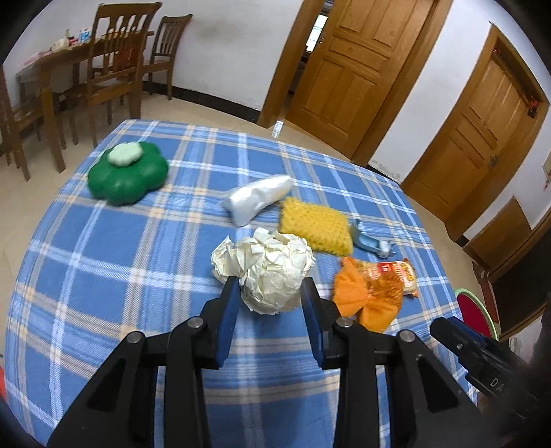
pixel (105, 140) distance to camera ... 220 millimeters
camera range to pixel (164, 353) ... 62 millimeters
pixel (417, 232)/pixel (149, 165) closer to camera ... pixel (149, 165)
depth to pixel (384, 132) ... 1345 millimeters
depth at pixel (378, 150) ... 1460 millimeters
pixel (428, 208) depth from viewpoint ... 1783 millimeters
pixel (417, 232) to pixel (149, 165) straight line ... 403 millimeters
